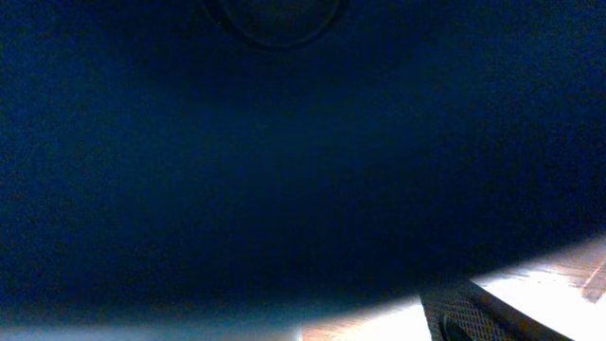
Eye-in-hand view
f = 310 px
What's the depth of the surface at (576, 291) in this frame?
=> 8.9 inches
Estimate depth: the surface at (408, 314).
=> 9.2 inches
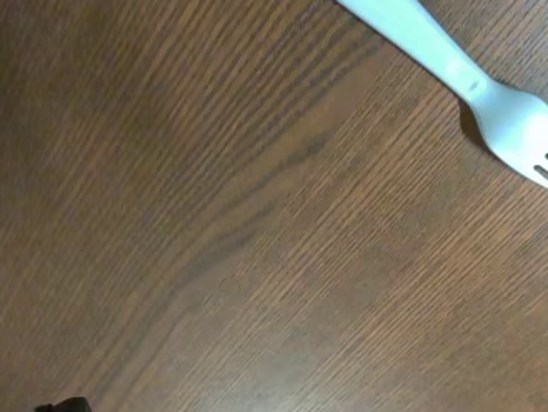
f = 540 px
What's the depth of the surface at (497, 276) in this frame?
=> 9.2 inches
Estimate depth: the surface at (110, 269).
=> 9.8 inches
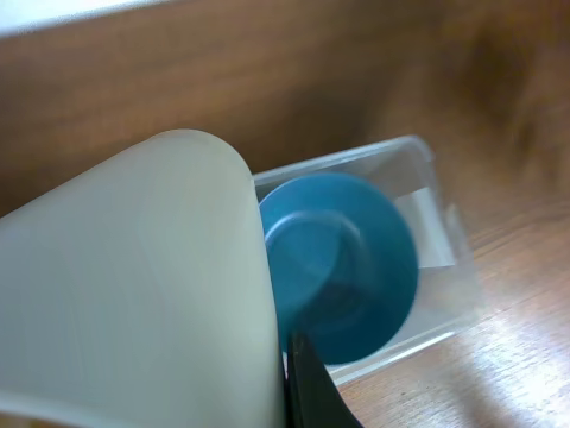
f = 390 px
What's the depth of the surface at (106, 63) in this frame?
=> 16.8 inches
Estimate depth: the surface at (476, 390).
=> 17.5 inches
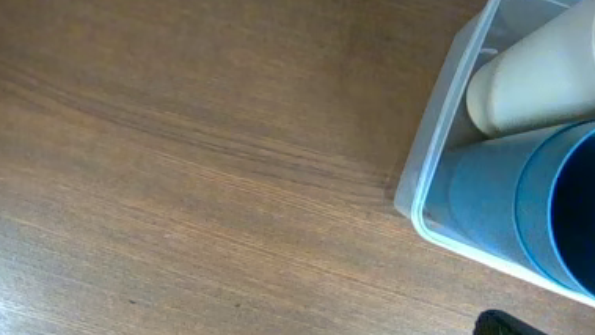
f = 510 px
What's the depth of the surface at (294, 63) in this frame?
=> 17.2 inches
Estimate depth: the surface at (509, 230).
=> 11.0 inches
